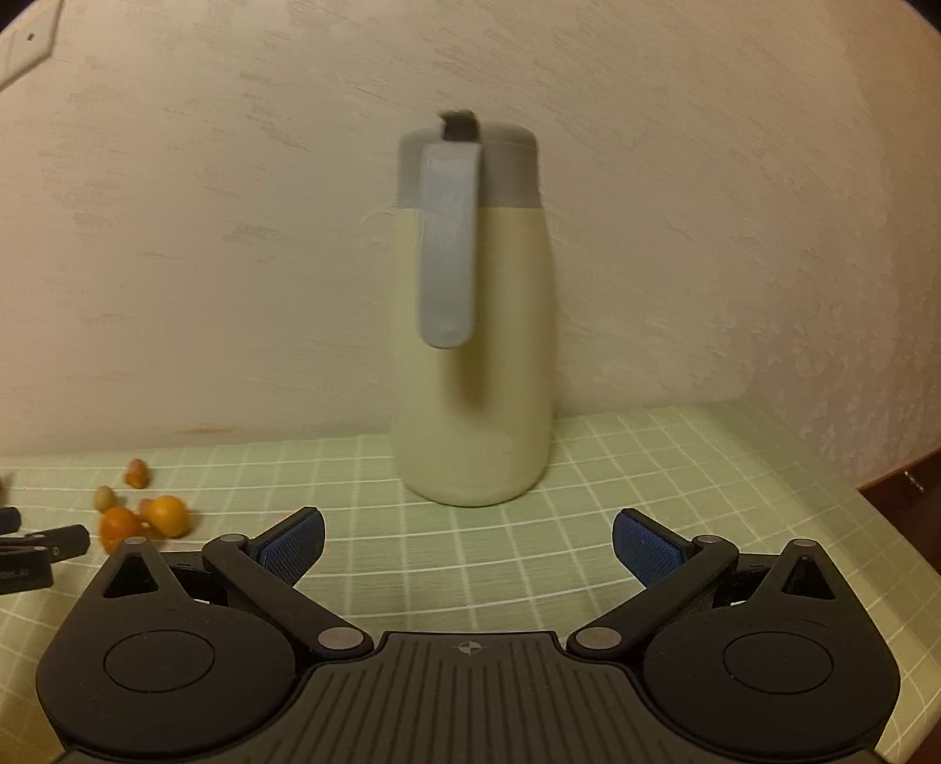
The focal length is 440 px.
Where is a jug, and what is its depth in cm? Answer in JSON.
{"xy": [471, 329], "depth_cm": 21.9}
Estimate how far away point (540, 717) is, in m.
0.043
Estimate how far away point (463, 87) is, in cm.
31.5
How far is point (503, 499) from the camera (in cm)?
33.2
